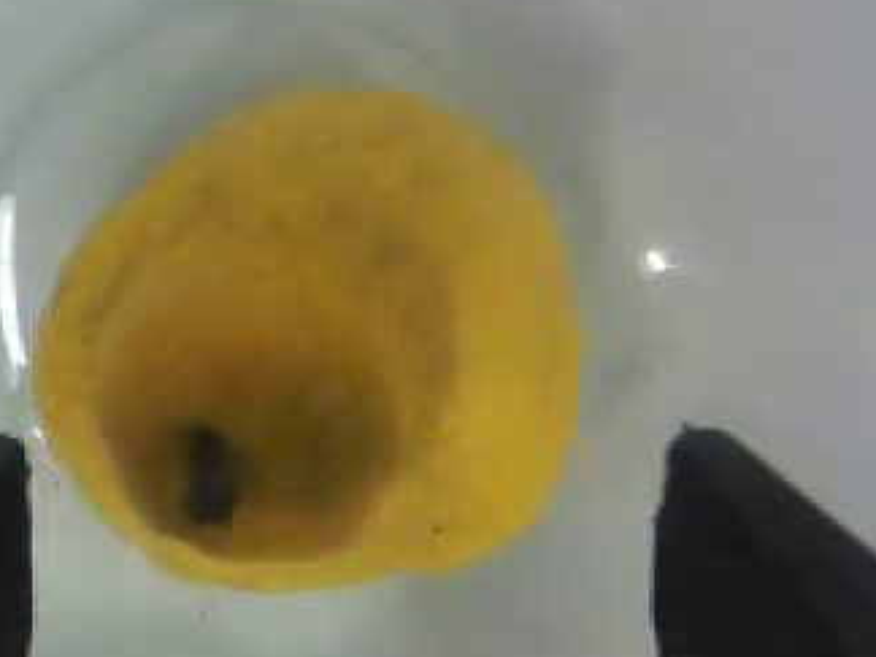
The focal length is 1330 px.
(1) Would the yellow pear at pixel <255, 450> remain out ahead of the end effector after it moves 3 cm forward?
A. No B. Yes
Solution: A. No
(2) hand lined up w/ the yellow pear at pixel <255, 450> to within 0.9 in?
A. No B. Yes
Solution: B. Yes
